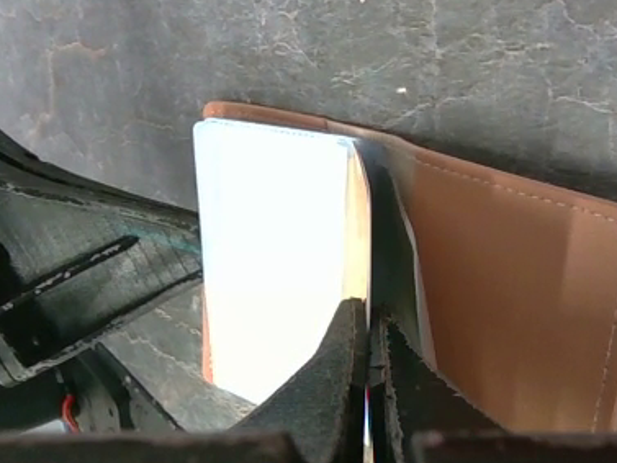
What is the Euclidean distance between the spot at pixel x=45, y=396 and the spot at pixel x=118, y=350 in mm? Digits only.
81
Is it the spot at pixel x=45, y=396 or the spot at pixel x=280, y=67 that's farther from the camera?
spot at pixel x=45, y=396
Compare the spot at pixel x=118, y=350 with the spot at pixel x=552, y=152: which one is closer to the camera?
spot at pixel x=552, y=152
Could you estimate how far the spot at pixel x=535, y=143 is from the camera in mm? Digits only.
131
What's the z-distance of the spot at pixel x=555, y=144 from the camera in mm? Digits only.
127
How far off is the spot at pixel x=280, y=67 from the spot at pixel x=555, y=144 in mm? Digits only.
95
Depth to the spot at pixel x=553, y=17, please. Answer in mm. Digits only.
121
